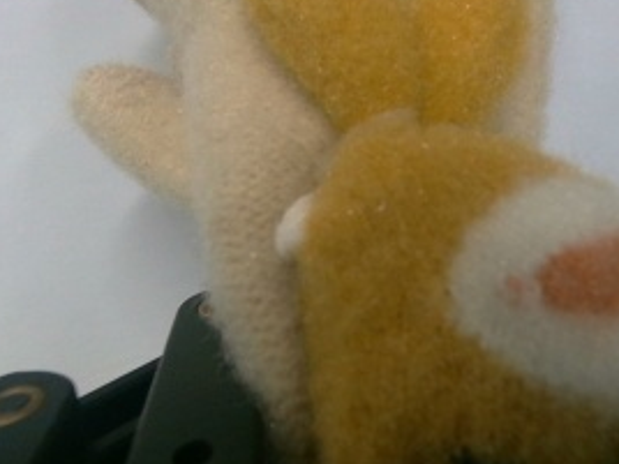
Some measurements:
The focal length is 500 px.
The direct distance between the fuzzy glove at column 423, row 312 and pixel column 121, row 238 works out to 9.3 cm.
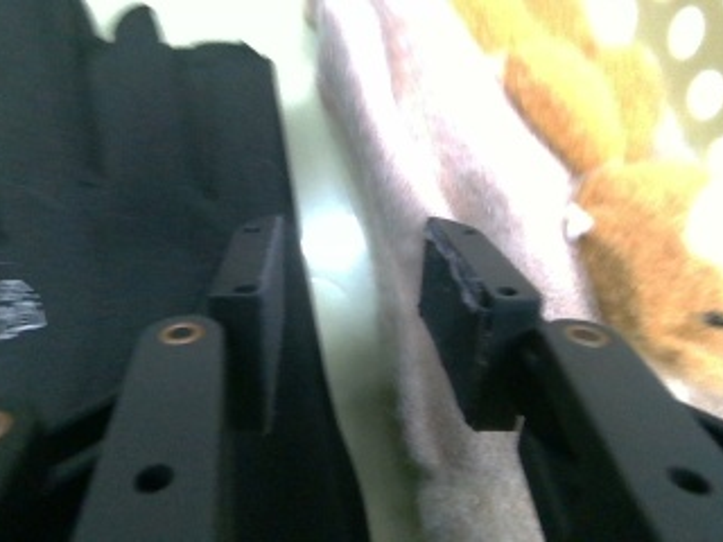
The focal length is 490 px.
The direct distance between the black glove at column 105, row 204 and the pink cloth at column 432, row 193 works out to 8.7 cm.
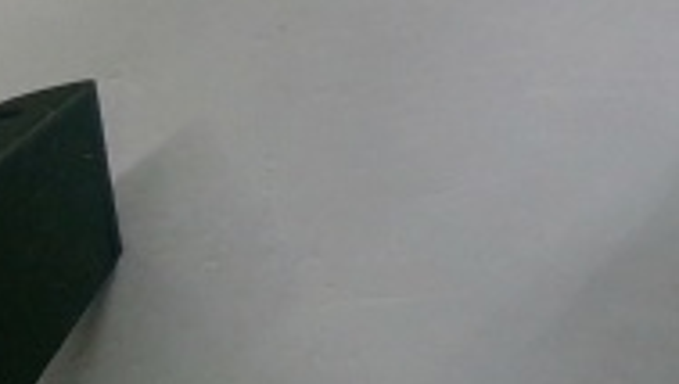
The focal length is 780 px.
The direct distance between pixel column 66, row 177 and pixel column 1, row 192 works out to 1.0 cm.
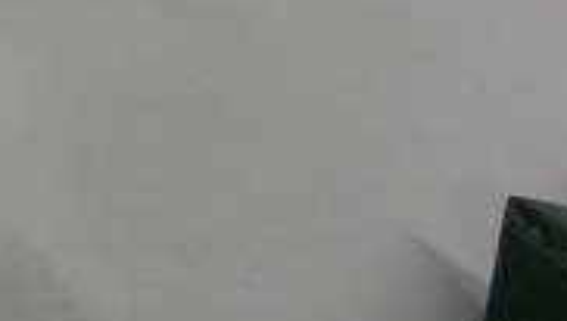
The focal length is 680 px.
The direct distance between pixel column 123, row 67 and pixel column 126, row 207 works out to 2.9 cm.
